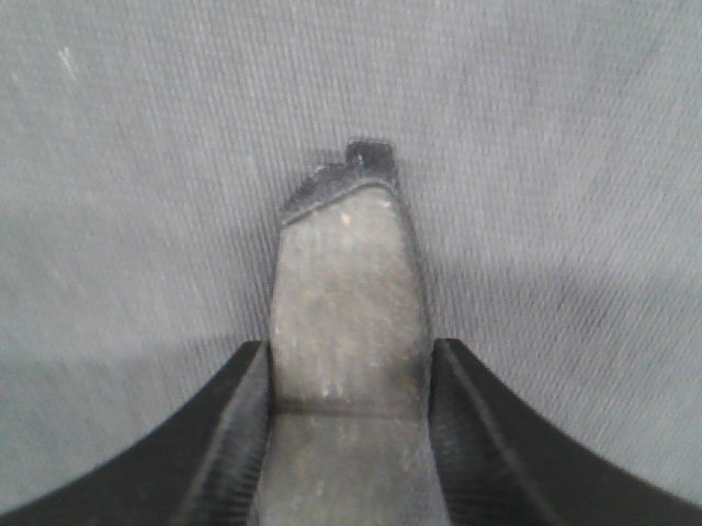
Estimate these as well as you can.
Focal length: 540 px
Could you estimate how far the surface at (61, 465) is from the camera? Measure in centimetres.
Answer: 14.8 cm
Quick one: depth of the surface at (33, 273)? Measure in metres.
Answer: 0.142 m
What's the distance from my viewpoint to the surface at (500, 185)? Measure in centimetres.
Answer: 14.5 cm
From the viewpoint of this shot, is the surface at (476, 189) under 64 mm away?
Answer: Nope
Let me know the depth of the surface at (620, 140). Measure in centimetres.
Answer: 14.4 cm
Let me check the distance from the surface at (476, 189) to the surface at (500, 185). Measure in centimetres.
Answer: 0.7 cm
